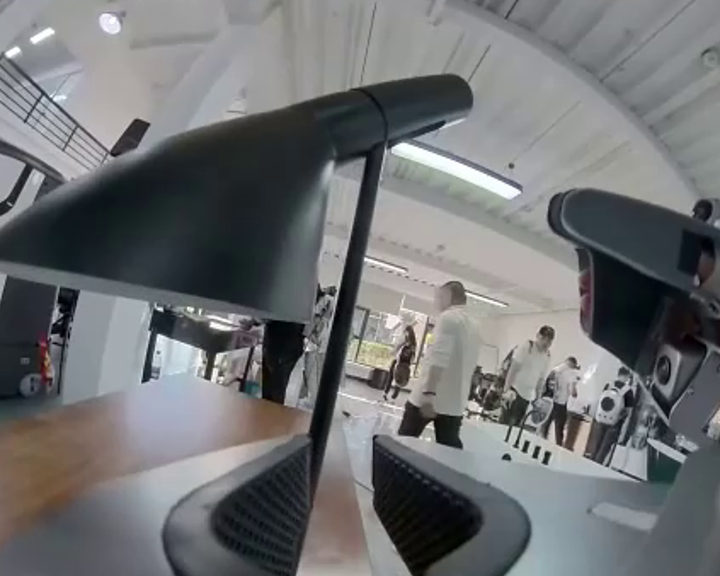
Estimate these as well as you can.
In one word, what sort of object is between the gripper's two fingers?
Lamp
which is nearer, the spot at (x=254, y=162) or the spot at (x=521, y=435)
The spot at (x=254, y=162)
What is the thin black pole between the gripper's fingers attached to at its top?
It is attached to the underside of a black lamp-like head.
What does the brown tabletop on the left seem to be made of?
It seems to be made of wood or a wood-look material.
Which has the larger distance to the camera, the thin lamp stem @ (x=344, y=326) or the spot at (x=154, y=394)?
The spot at (x=154, y=394)
